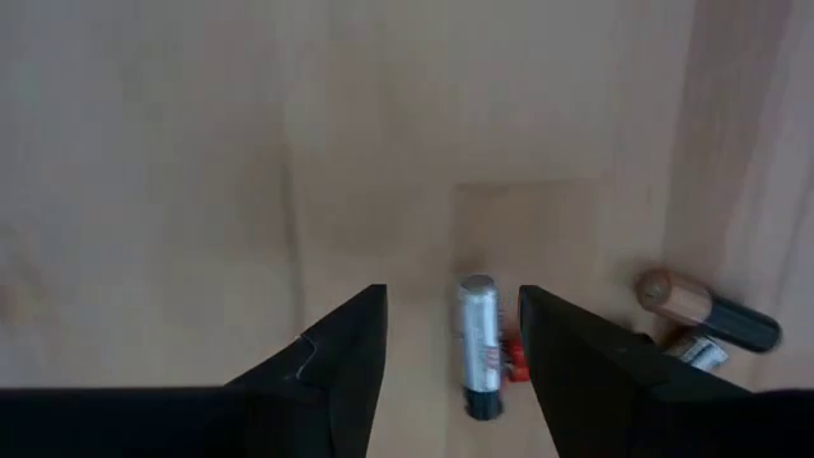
what depth is the black-and-copper Duracell battery at pixel (x=670, y=297) at -> 0.127 m.
I'm curious how wide the black-and-copper Duracell battery at pixel (x=670, y=297) is. -> 0.012 m.
what length is the black-and-copper Duracell battery at pixel (x=670, y=297) -> 0.050 m.
